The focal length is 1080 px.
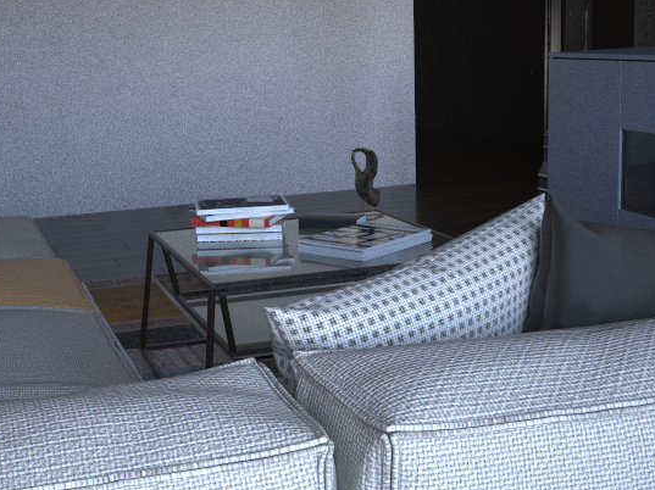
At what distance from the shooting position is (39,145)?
19.3ft

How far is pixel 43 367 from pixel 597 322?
1057 millimetres

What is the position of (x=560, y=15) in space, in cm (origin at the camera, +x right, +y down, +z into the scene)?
(97, -97, 467)

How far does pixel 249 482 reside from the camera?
3.18 ft

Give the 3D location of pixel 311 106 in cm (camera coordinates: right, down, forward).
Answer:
(-10, -82, 639)

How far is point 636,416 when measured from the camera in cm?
111

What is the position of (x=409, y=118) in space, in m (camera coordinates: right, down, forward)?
(0.49, -0.76, 6.63)

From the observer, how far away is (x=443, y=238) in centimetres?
304

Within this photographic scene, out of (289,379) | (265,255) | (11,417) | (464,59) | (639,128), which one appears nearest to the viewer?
(11,417)

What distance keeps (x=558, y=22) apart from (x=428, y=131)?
4.99 meters

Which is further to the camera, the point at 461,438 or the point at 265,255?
the point at 265,255

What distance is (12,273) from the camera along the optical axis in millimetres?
2789

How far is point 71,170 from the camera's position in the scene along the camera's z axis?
597 centimetres

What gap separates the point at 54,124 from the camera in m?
5.89

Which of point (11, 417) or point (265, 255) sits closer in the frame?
point (11, 417)

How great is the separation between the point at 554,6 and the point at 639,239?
3.48m

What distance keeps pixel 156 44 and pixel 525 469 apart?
525 centimetres

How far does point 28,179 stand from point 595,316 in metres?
4.93

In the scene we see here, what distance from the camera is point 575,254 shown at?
1.40m

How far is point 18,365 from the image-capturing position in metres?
1.99

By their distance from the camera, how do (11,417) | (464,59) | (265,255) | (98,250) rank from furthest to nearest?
(464,59)
(98,250)
(265,255)
(11,417)

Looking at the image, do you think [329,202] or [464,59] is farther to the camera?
[464,59]

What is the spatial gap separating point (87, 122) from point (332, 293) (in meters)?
4.87
